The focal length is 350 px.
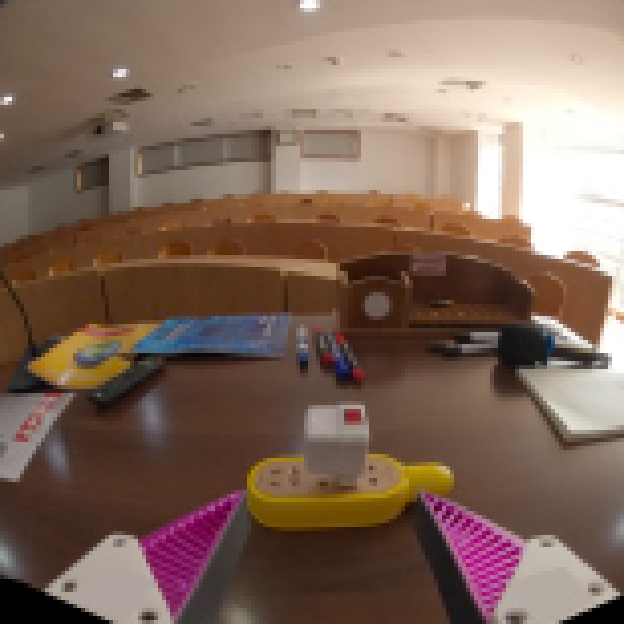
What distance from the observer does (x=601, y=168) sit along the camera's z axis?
3.369 m

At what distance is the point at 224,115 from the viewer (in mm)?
4726

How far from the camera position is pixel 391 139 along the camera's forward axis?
6546 mm

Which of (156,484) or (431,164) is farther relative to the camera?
(431,164)

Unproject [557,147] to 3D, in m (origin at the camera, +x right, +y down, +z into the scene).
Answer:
(3.823, -2.867, 4.214)

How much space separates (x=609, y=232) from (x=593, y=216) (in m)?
0.385

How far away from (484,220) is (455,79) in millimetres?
1623

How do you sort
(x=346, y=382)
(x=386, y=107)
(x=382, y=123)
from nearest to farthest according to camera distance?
(x=346, y=382) → (x=386, y=107) → (x=382, y=123)

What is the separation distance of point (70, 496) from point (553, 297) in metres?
2.285

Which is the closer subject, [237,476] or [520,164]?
[237,476]

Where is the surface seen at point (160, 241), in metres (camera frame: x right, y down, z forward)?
(-1.679, -0.828, 3.633)

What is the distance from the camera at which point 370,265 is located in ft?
2.324

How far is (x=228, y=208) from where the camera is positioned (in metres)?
5.139

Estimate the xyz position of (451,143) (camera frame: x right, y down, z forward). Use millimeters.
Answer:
(2803, -3635, 6414)

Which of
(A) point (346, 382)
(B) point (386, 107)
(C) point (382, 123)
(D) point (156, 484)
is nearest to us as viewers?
(D) point (156, 484)

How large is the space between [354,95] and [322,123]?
2.183 metres

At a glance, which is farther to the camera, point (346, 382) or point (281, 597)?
point (346, 382)

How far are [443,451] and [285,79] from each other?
12.849 feet

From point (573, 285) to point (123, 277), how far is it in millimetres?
3319

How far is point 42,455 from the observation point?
1.064 feet

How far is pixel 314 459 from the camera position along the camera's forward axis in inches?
9.81

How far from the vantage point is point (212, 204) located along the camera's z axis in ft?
17.499

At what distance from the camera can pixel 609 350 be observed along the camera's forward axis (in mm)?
2452
